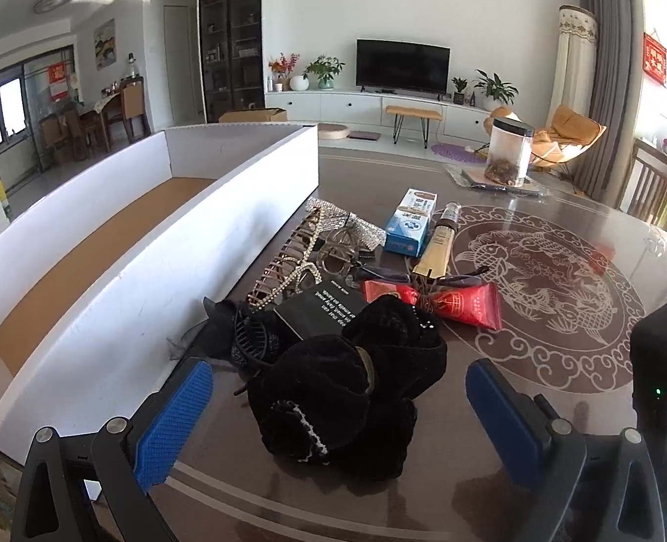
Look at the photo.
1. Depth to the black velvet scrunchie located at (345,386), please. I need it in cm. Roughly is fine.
13
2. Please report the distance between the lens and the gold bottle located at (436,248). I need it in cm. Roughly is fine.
32
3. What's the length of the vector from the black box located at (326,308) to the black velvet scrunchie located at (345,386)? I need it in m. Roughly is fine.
0.09
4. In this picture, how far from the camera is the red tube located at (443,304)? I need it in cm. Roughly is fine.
24
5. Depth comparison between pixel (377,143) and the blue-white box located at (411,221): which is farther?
pixel (377,143)
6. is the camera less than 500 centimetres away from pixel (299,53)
yes
